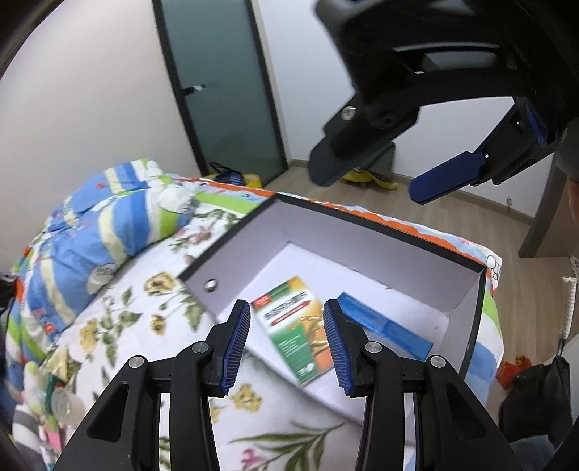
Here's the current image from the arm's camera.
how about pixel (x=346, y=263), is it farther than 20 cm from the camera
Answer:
yes
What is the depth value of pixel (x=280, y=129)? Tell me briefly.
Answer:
Around 175.1 cm.
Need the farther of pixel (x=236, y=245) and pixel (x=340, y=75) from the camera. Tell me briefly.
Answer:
Pixel (x=340, y=75), it's more distant.
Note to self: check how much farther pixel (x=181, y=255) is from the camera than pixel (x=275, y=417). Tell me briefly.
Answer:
Approximately 26.3 cm.
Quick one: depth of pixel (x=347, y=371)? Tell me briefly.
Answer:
7.1 cm, roughly.
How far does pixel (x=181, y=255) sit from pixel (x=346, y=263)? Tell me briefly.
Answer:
It comes to 36.1 cm.
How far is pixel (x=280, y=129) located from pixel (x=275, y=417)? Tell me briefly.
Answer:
They're about 197.1 cm apart.
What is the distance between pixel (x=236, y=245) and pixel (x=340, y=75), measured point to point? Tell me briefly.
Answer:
Roughly 158.6 cm in a straight line.
